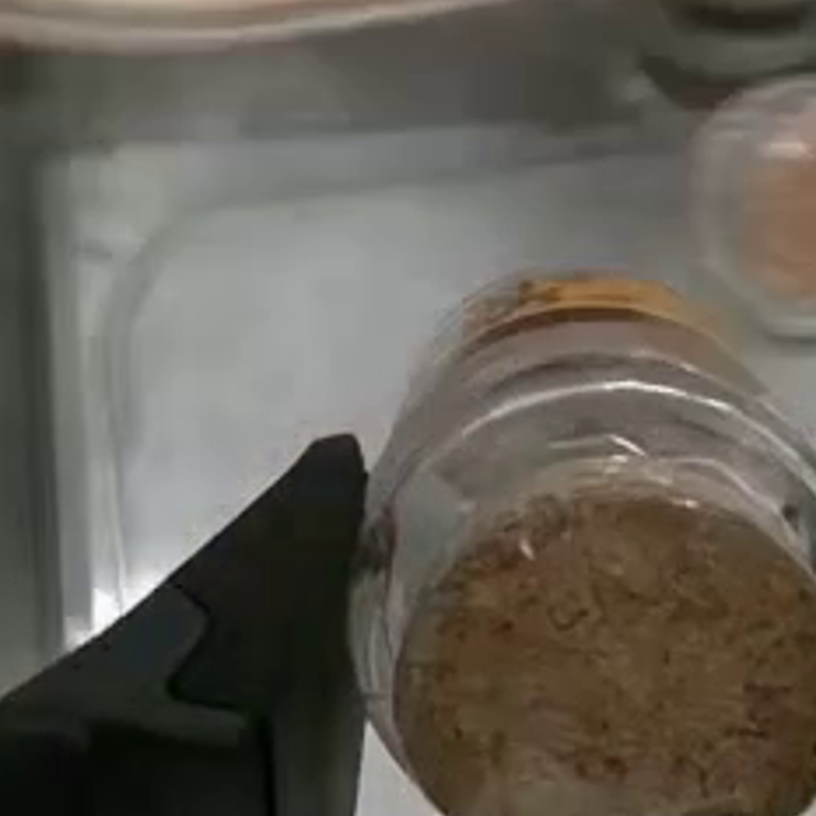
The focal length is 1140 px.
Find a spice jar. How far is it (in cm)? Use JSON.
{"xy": [611, 611], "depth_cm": 7.2}
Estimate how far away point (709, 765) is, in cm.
7.3
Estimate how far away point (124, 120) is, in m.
0.228
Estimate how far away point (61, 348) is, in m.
0.227
